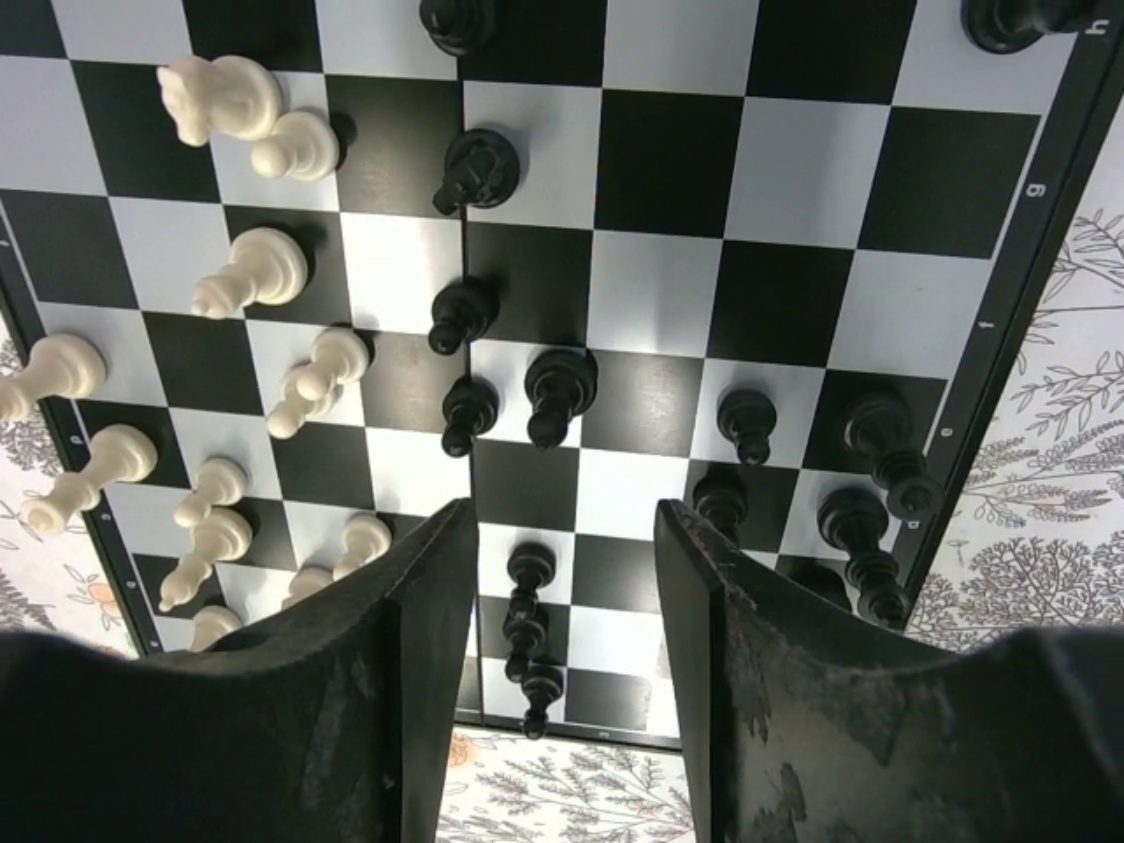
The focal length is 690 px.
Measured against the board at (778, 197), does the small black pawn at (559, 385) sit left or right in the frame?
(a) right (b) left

b

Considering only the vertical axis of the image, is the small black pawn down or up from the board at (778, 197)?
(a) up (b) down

b

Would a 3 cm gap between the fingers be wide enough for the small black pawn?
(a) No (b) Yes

b

